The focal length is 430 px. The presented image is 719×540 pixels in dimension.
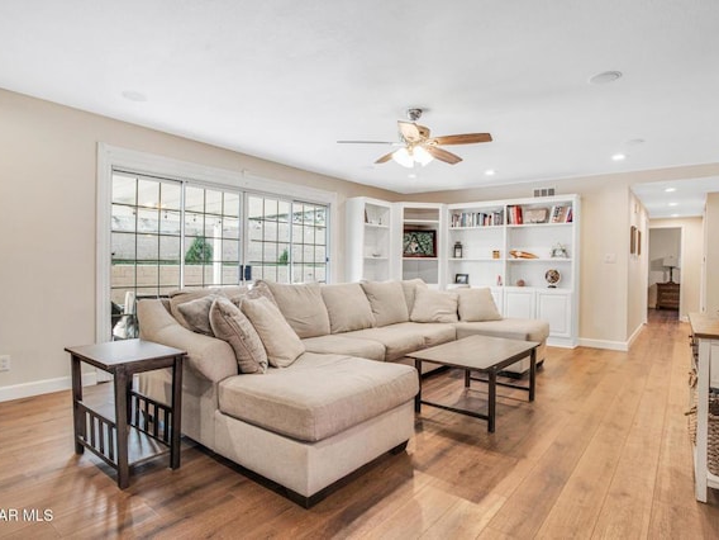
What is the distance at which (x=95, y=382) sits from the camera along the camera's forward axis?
3.87m

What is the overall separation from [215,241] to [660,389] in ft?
15.3

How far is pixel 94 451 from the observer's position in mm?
2278

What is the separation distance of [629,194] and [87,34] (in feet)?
20.1

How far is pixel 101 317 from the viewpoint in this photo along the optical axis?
3868mm

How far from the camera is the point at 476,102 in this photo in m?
3.34

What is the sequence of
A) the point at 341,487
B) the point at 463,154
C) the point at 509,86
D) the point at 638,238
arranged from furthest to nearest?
the point at 638,238 > the point at 463,154 > the point at 509,86 > the point at 341,487

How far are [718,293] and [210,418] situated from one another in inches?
277

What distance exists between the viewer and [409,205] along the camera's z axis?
6.84 meters

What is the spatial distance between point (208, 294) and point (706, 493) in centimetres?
297

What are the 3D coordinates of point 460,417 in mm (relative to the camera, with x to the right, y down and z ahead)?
(726, 1063, 3071)

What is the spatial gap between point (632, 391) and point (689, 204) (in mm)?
5394

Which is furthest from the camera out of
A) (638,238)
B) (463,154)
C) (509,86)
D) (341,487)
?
(638,238)

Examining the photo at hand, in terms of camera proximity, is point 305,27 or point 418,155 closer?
point 305,27

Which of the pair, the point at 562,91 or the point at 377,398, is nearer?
the point at 377,398

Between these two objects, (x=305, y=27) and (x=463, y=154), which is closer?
(x=305, y=27)

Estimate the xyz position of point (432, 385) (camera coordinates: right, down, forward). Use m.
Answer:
(0.65, 1.04, 3.82)

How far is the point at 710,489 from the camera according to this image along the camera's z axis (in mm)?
2088

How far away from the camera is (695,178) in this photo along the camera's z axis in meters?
5.17

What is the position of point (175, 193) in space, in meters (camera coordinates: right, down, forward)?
(-1.92, -0.80, 4.50)

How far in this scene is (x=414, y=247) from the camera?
704cm

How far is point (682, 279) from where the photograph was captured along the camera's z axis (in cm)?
892

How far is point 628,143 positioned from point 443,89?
98.4 inches
